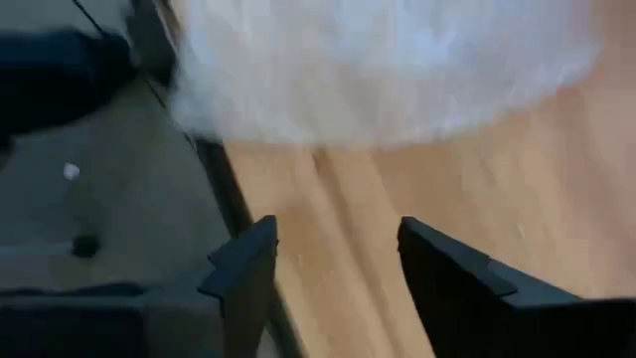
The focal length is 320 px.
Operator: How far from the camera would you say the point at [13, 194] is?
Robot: 86.9 cm.
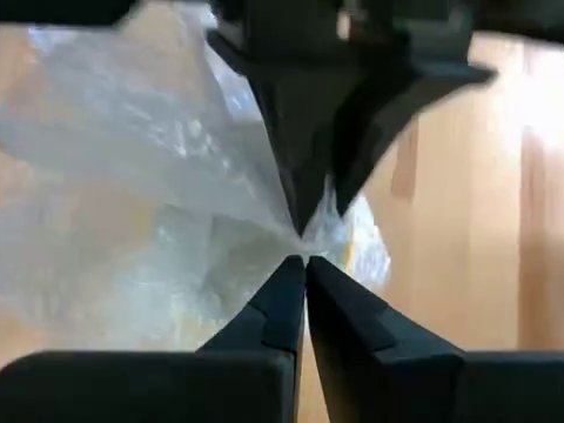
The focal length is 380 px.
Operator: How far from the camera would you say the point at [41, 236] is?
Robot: 20.9 cm.
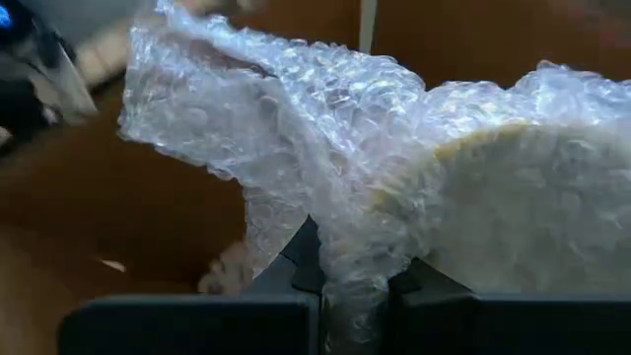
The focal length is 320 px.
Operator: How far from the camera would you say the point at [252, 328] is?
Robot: 3.6 cm.
